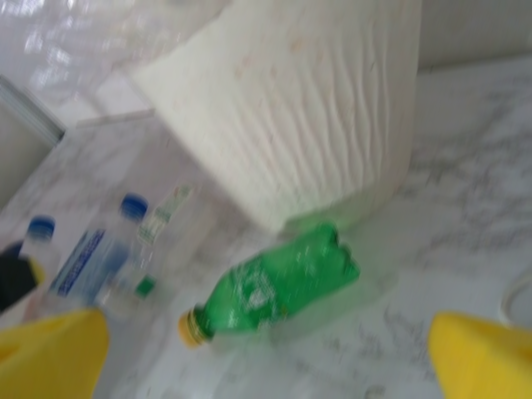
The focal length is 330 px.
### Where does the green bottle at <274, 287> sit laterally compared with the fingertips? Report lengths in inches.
Approximately 0.2 inches to the right.

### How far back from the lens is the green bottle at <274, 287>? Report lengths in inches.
10.1 inches or so.

